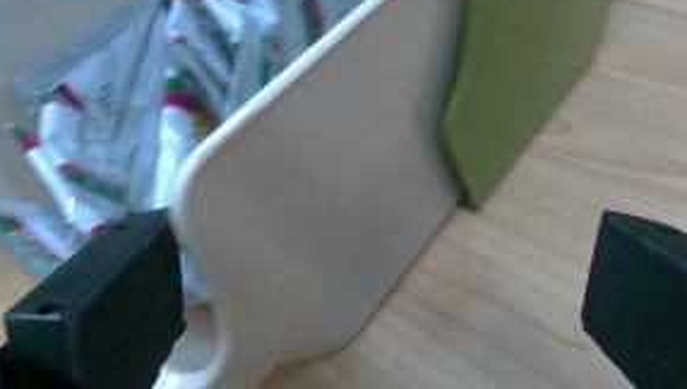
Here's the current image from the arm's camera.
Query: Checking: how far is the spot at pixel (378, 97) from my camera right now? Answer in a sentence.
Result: Measured from the camera, the spot at pixel (378, 97) is 0.12 meters away.
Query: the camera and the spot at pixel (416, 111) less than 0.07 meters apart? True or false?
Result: False
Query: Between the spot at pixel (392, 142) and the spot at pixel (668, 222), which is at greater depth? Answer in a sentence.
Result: Comparing the spot at pixel (668, 222) and the spot at pixel (392, 142), the more distant object is the spot at pixel (668, 222).
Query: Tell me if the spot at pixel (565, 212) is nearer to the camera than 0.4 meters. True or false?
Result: True
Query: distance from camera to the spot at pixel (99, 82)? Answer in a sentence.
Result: Measured from the camera, the spot at pixel (99, 82) is 0.20 meters away.
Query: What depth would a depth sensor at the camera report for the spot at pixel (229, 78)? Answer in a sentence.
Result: The spot at pixel (229, 78) has a depth from the camera of 0.18 meters.
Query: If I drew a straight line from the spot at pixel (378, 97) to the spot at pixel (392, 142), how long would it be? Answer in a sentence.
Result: The real-world distance between the spot at pixel (378, 97) and the spot at pixel (392, 142) is approximately 0.02 meters.
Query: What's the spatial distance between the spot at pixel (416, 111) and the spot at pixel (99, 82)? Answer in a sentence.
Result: As the crow flies, the spot at pixel (416, 111) to the spot at pixel (99, 82) is 0.13 meters.
